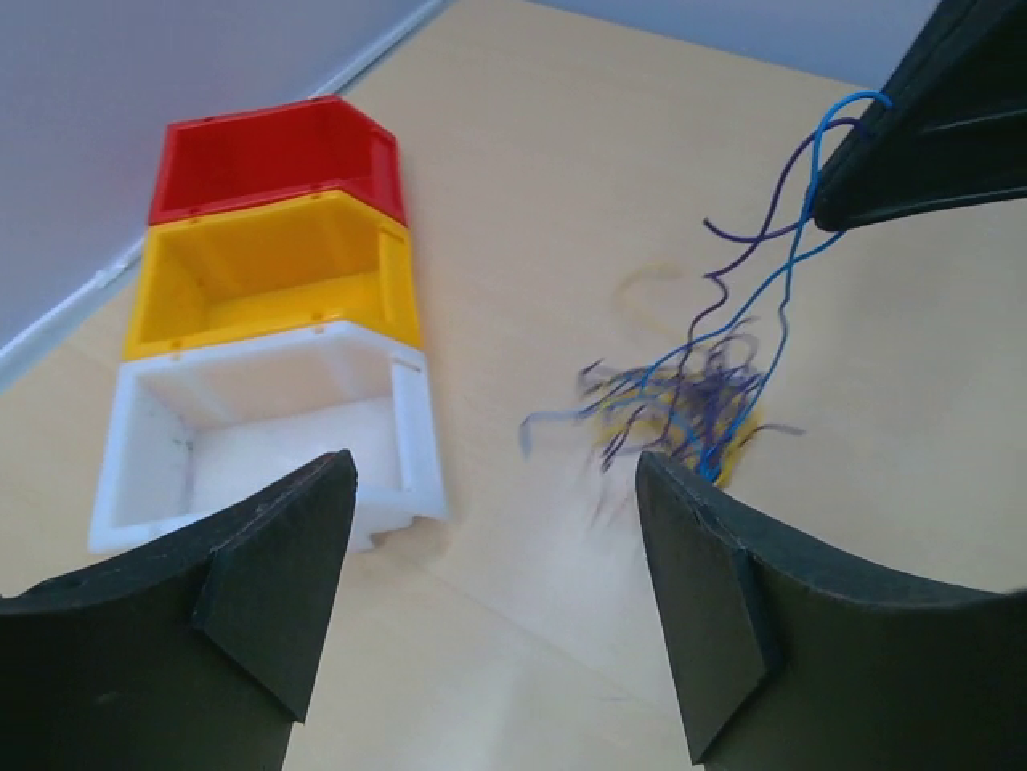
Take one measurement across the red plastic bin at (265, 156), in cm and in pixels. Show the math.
Physical size ≈ 17.8 cm
Edges: (162, 160), (397, 160)
Size in pixels = 397 - 162 = 235 px
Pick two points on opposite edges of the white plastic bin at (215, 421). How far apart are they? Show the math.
Physical size ≈ 18.3 cm
Edges: (107, 437), (433, 435)
Size in pixels = sqrt((433 - 107)^2 + (437 - 435)^2) = 326 px
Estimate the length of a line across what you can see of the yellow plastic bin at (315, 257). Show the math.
Physical size ≈ 17.8 cm
Edges: (142, 278), (411, 267)
Size in pixels = sqrt((411 - 142)^2 + (278 - 267)^2) = 269 px
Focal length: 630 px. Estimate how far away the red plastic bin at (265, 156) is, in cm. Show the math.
Distance from the camera = focal length * physical size / size in pixels = 630 * 17.8 / 235 = 47.7 cm
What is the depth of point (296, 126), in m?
0.512
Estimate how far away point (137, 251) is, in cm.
55.6
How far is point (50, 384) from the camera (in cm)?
47.3
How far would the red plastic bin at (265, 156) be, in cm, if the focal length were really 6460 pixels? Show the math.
Distance from the camera = focal length * physical size / size in pixels = 6460 * 17.8 / 235 = 489.3 cm
